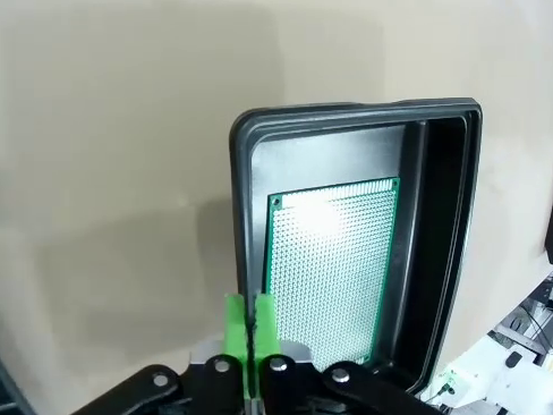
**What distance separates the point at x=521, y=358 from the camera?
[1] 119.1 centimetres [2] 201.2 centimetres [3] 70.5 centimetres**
[3] 70.5 centimetres

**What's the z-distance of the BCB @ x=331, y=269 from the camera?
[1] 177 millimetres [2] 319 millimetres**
[1] 177 millimetres

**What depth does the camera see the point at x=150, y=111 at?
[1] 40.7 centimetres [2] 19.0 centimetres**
[2] 19.0 centimetres

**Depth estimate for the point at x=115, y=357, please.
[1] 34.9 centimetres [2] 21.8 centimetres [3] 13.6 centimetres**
[2] 21.8 centimetres

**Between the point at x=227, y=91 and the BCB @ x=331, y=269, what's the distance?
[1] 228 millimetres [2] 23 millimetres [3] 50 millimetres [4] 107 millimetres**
[4] 107 millimetres

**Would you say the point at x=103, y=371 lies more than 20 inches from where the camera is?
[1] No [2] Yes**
[1] No

